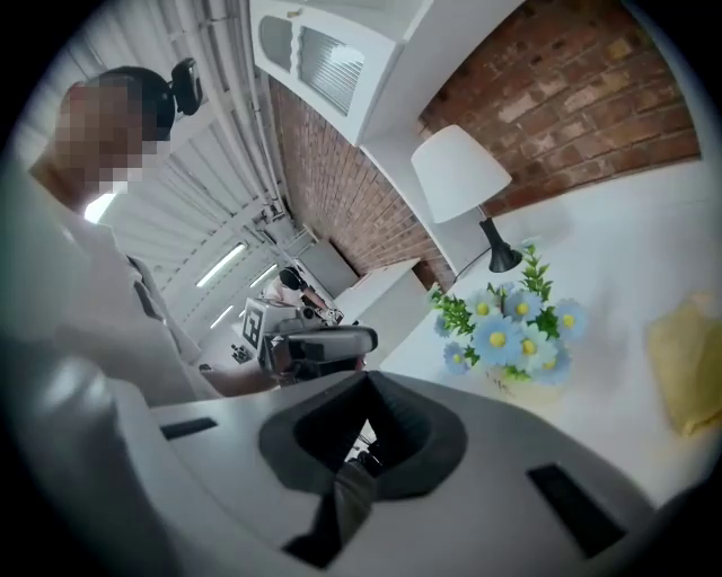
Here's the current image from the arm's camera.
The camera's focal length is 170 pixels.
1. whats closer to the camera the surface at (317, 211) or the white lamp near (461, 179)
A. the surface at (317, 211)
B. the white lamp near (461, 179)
B. the white lamp near (461, 179)
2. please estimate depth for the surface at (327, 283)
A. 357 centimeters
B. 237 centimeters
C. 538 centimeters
B. 237 centimeters
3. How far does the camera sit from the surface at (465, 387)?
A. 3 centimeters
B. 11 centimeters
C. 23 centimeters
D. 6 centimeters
C. 23 centimeters
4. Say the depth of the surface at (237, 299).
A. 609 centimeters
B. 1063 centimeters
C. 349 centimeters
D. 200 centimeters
C. 349 centimeters
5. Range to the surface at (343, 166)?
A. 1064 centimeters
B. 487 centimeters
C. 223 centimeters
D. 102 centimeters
D. 102 centimeters
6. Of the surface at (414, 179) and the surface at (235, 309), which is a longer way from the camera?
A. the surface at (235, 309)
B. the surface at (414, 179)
A. the surface at (235, 309)
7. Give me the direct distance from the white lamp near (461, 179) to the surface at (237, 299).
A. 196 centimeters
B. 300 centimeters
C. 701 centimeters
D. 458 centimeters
D. 458 centimeters
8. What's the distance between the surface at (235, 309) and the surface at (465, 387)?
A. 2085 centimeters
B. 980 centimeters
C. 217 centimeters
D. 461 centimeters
D. 461 centimeters
